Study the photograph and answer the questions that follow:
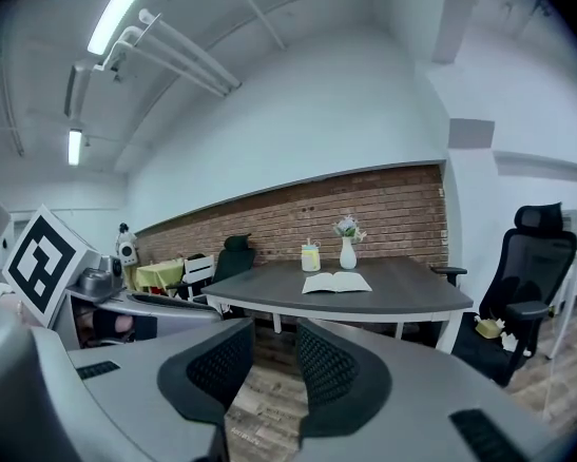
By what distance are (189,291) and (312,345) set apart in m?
1.645

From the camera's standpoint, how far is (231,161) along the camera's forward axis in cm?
146.3

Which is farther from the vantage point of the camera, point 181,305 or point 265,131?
point 265,131

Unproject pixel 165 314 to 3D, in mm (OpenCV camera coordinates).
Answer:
(-92, 62, 90)

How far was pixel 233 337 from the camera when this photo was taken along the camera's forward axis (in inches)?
3.01

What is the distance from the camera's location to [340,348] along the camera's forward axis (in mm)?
63

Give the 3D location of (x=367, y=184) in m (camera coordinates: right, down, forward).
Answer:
(0.609, -0.363, 1.156)

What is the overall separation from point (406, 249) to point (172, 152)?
2980 millimetres

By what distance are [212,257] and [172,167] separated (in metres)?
1.499

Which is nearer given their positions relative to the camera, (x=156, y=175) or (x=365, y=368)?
(x=365, y=368)

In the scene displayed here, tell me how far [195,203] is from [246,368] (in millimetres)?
1961

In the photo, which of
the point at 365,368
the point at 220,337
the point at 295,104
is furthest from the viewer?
the point at 295,104

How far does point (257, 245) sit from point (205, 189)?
2.872 feet

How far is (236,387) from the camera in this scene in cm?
7.0

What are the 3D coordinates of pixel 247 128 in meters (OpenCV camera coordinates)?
(-0.382, -1.007, 1.382)

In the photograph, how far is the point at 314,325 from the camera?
90 millimetres

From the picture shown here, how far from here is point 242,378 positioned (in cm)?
7.8

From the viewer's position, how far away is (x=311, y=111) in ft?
3.787

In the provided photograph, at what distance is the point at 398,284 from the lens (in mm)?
602

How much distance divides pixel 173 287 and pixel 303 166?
5.165 ft

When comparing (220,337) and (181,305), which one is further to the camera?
(181,305)

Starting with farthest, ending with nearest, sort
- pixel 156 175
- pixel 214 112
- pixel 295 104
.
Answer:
1. pixel 156 175
2. pixel 214 112
3. pixel 295 104

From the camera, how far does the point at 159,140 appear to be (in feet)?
6.685
